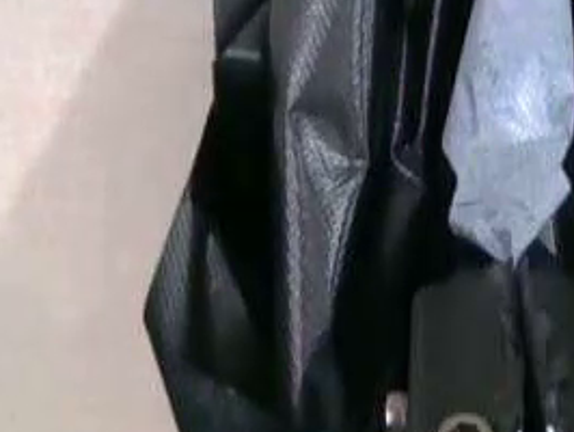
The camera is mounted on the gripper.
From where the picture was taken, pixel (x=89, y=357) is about 35 centimetres away.
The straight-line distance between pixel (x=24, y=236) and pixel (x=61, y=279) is 2 centimetres.
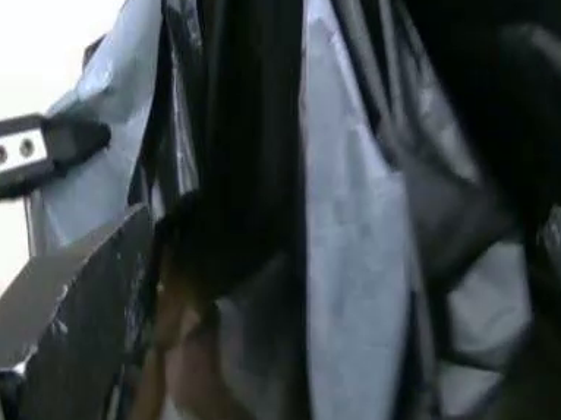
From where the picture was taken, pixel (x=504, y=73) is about 22 centimetres away.
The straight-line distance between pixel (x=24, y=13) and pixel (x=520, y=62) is 40 centimetres.
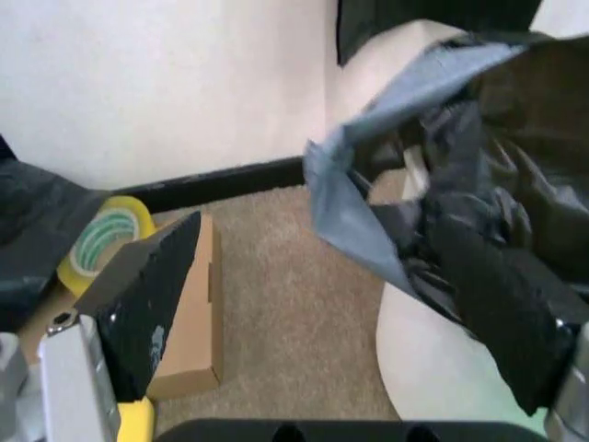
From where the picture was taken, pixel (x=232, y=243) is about 52 centimetres away.
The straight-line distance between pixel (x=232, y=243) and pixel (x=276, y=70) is 23 centimetres.
